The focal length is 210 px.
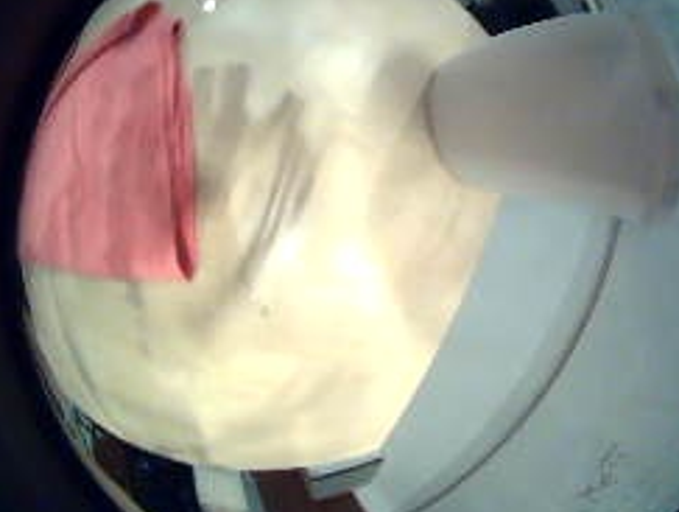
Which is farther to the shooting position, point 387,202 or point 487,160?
point 387,202

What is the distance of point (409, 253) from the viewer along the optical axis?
217mm

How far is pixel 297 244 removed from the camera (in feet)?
0.586

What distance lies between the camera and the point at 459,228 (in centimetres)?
22.9

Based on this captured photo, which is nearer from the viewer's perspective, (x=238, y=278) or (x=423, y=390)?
(x=238, y=278)

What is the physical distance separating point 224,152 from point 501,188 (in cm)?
23.9

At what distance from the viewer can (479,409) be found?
540 mm

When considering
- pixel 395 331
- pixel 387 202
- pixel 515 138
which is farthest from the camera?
pixel 395 331

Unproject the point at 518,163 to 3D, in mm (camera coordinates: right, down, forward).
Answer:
(128, -69, 108)

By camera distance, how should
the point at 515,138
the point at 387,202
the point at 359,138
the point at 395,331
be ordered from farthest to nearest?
the point at 395,331 > the point at 387,202 > the point at 359,138 > the point at 515,138

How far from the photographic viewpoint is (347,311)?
0.217 metres

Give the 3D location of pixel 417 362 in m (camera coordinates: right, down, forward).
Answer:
(0.113, 0.168, 0.291)

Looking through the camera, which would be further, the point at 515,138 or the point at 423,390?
the point at 423,390

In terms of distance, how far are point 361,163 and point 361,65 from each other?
89mm

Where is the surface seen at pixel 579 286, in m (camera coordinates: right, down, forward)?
(0.647, 0.104, 0.330)

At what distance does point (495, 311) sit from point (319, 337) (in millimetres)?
645

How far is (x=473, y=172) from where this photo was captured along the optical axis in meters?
0.158

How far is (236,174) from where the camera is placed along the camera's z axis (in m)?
0.147

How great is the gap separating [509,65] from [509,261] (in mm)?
662

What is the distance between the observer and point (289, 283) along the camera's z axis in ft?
0.616

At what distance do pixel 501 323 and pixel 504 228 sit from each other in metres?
0.331

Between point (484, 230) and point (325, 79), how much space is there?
0.269m

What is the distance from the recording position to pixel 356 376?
0.834 feet
